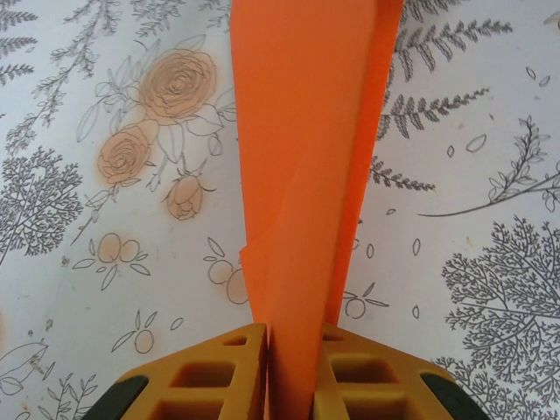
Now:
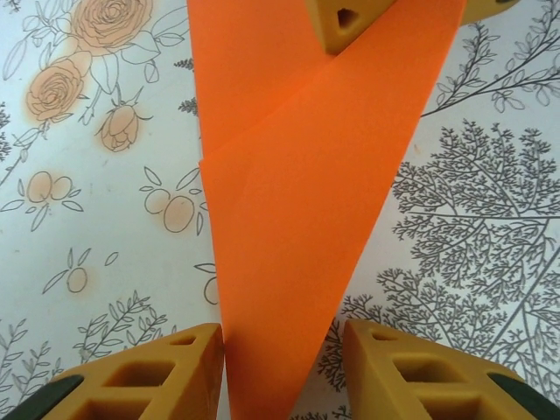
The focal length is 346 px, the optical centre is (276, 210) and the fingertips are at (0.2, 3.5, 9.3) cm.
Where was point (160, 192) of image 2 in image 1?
[223, 263]
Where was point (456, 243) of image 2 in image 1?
[507, 338]
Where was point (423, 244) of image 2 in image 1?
[474, 336]
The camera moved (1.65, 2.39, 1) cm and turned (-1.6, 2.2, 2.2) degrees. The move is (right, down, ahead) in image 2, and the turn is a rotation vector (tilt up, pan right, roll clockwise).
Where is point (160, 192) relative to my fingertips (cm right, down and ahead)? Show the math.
Same point in image 1: (223, 263)
Lens distortion: small
Without the rotation = (223, 263) rotated by (1.6, -2.2, -2.2) degrees = (211, 256)
Disparity in y = 256 - 192 = 64 px
Pixels from centre = 256 - 210 = 46 px
Depth = (focal length * move down - pixels from centre * move ahead) / disparity = (346 * 2.39 - 46 * 1) / 64 = (826.94 - 46) / 64 = 780.94 / 64 = 12.2 cm
Right of the camera = (x - centre x) * depth / focal length = (160 - 276) * 12.2 / 346 = -4.1 cm
Down from the camera = (y - centre y) * depth / focal length = (192 - 210) * 12.2 / 346 = -0.6 cm
From the fingertips = (right, down, depth) - fingertips = (-4.1, -0.6, 12.2) - (0.2, 3.5, 9.3) = (-4.3, -4.1, 2.9) cm
Would the fingertips close on that exact spot? no
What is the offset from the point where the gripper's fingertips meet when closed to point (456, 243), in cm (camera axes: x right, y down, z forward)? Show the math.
Same point in image 1: (507, 338)
Lens distortion: small
Without the rotation = (507, 338) rotated by (1.6, -2.2, -2.2) degrees = (491, 316)
Disparity in y = 316 - 243 = 73 px
Pixels from centre = 316 - 210 = 106 px
Depth = (focal length * move down - pixels from centre * move ahead) / disparity = (346 * 2.39 - 106 * 1) / 73 = (826.94 - 106) / 73 = 720.94 / 73 = 9.9 cm
Right of the camera = (x - centre x) * depth / focal length = (456 - 276) * 9.9 / 346 = 5.2 cm
Down from the camera = (y - centre y) * depth / focal length = (243 - 210) * 9.9 / 346 = 0.9 cm
From the fingertips = (right, down, depth) - fingertips = (5.2, 0.9, 9.9) - (0.2, 3.5, 9.3) = (5.0, -2.6, 0.6) cm
Would the fingertips close on that exact spot? no
